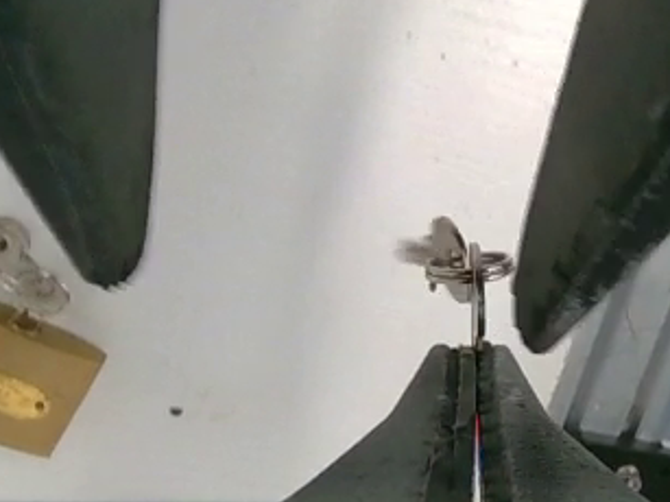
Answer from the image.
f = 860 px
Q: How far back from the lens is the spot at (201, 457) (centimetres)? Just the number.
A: 36.2
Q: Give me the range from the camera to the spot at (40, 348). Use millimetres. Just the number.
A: 323
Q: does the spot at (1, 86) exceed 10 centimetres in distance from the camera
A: no
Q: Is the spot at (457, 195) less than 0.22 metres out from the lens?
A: no
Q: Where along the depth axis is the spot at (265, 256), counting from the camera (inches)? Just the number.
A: 13.2
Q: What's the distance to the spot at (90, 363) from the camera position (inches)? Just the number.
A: 13.0
